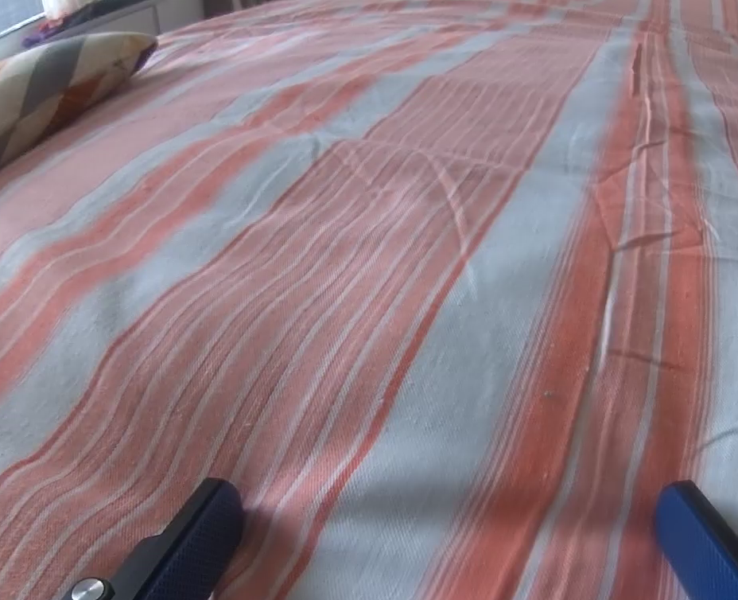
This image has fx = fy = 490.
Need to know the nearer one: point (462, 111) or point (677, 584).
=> point (677, 584)
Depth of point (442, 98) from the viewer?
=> 25.8 cm
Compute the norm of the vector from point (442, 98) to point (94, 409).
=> 23.0 cm
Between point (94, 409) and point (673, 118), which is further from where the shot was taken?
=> point (673, 118)
